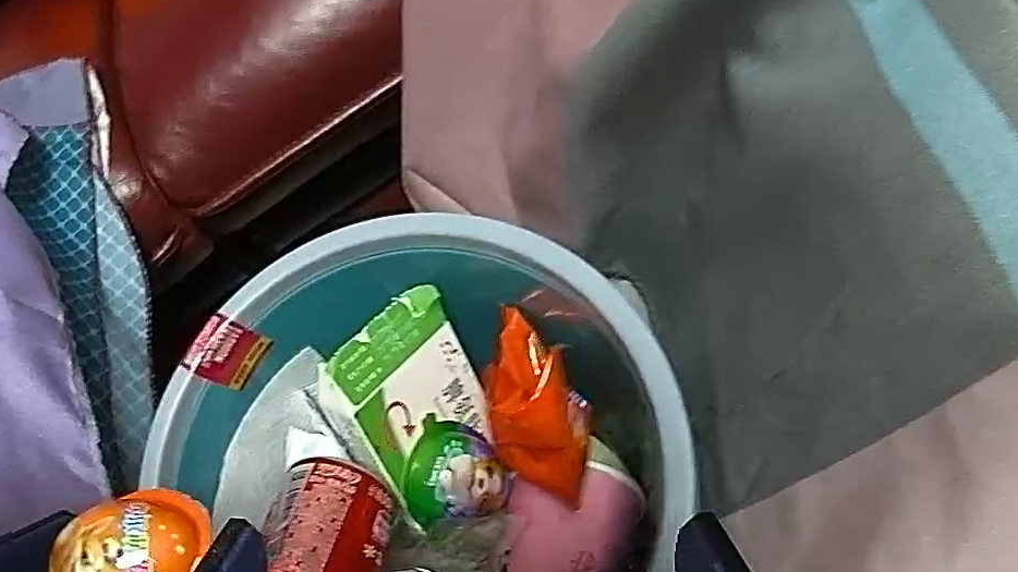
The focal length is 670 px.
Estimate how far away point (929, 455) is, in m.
0.105
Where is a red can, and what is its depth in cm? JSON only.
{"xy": [320, 570], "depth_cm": 24.8}
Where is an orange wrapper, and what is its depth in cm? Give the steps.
Position in the image: (533, 406)
Edge pixels: (520, 308), (551, 495)
Span in the image = √((551 − 520)² + (495 − 308)²) = 190 px
Physical span ≈ 8.5 cm
Distance = focal length × physical span ÷ span in the image = 670 × 8.5 ÷ 190 = 30.0 cm
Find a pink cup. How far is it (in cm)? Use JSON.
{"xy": [571, 559], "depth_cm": 28.7}
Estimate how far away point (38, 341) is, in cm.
30.0
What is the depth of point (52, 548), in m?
0.181
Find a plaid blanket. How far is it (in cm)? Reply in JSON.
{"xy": [920, 90], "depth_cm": 9.3}
